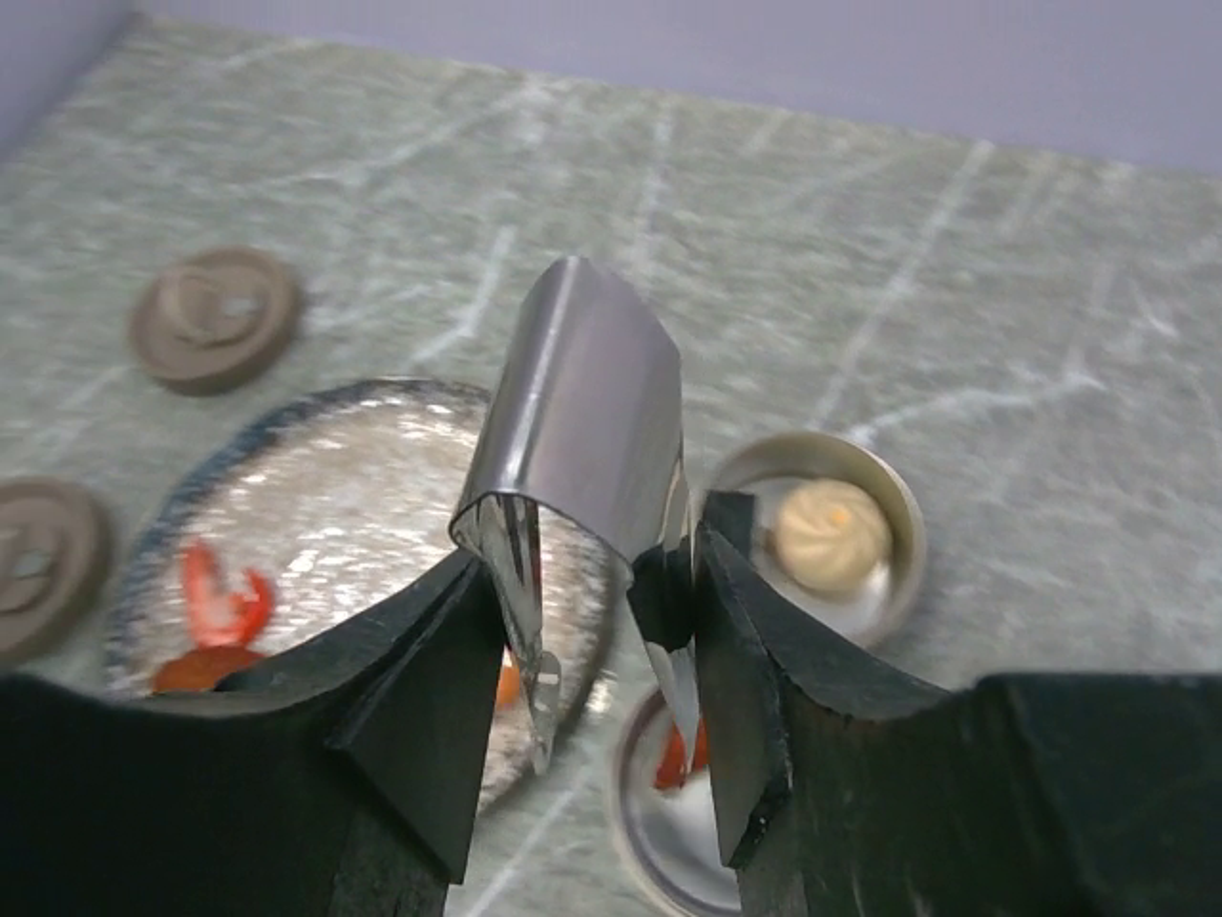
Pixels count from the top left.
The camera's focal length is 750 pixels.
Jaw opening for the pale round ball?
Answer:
about 0.06 m
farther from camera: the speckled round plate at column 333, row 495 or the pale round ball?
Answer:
the speckled round plate
